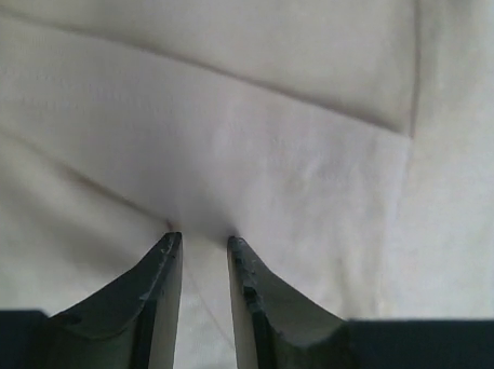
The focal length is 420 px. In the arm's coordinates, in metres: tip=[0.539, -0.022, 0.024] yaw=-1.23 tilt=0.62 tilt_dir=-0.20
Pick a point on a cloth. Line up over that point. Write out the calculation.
Cloth: pixel (82, 93)
Where the gripper would land: (194, 232)
Offset right in the picture ~ -0.036 m
Offset up in the picture ~ 0.052 m
Picture right, in the arm's axes = (cos(yaw), sin(yaw)) = (cos(-1.23), sin(-1.23)) = (0.334, -0.942)
Picture up, in the arm's axes = (-sin(yaw), cos(yaw)) = (0.942, 0.334)
Move = offset right * picture right + offset up * picture up = -0.036 * (0.334, -0.942) + 0.052 * (0.942, 0.334) = (0.037, 0.051) m
Target = tip + move = (0.539, -0.022) + (0.037, 0.051) = (0.576, 0.029) m
Length of the move = sqrt(0.037**2 + 0.051**2) = 0.063 m
Lined up before moving (within 0.02 m)? 0.063 >= 0.02, so no
